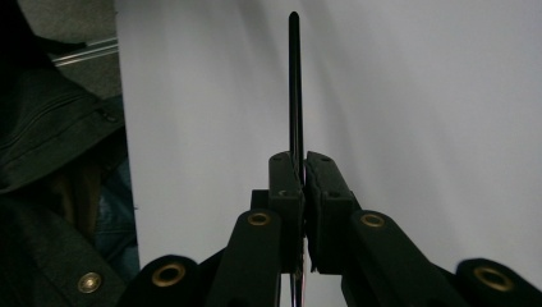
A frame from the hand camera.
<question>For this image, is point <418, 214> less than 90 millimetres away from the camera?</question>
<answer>no</answer>
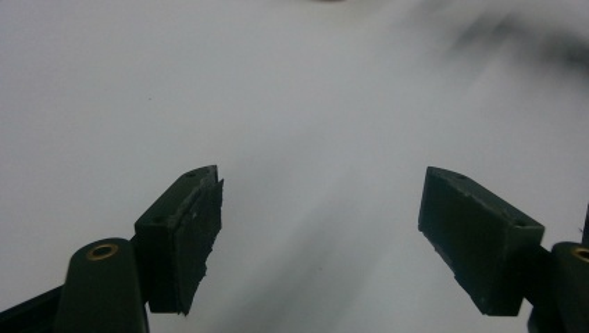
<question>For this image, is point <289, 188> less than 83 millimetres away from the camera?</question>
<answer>no</answer>
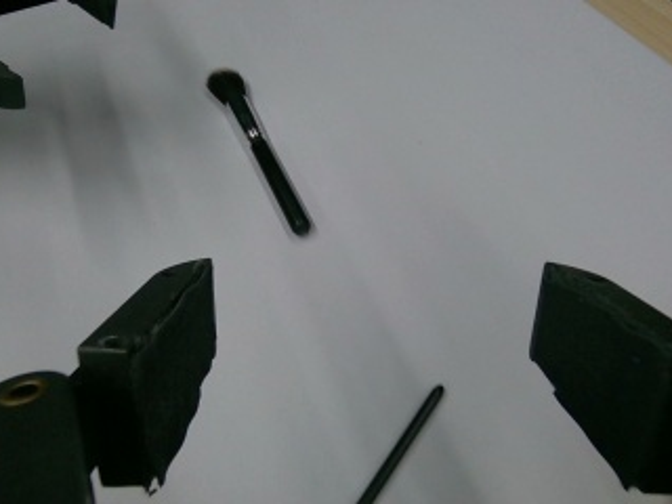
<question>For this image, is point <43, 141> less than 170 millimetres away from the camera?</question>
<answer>no</answer>
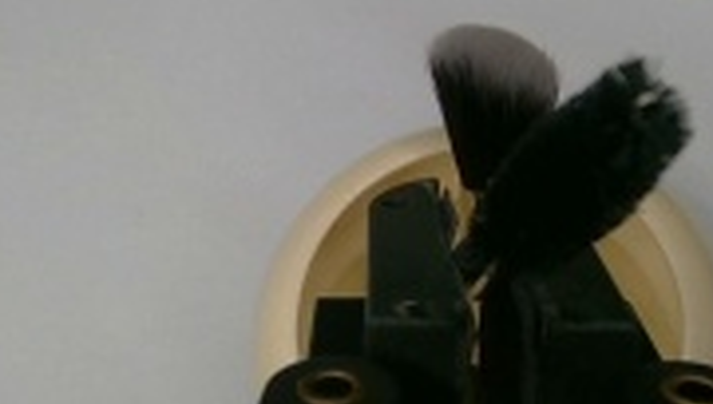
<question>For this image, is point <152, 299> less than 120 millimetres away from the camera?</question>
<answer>no</answer>
